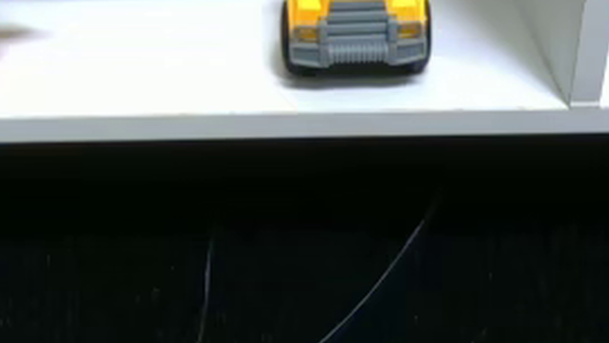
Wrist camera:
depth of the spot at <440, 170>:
42.5 centimetres
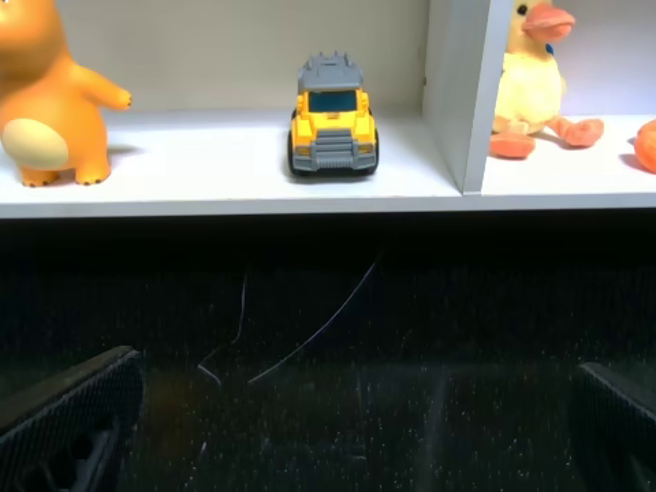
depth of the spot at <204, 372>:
29.3 centimetres
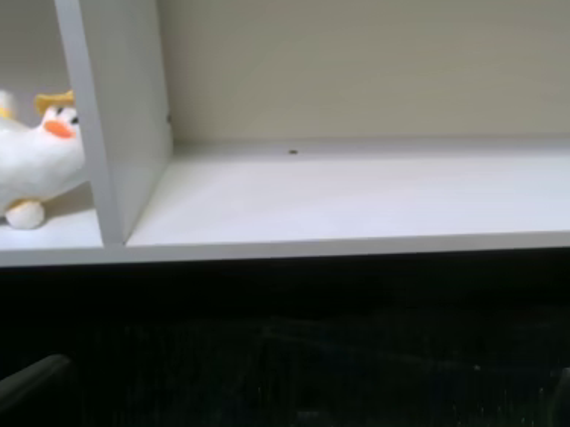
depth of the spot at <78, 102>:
28.0 centimetres
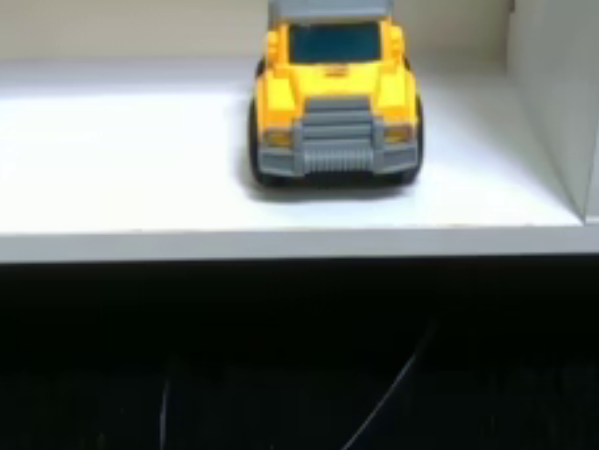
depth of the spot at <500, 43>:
45.3 centimetres
